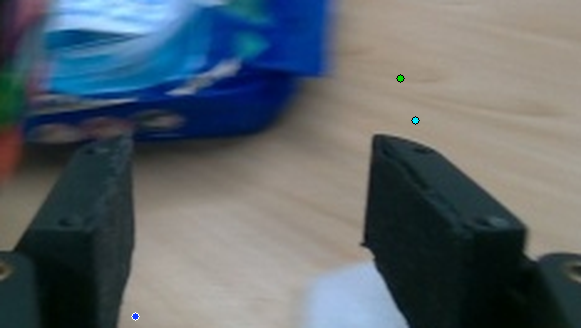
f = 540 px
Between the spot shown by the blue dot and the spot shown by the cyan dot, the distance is 0.15 metres.
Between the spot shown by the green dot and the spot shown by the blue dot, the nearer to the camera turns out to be the spot shown by the blue dot.
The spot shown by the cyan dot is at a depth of 0.25 metres.
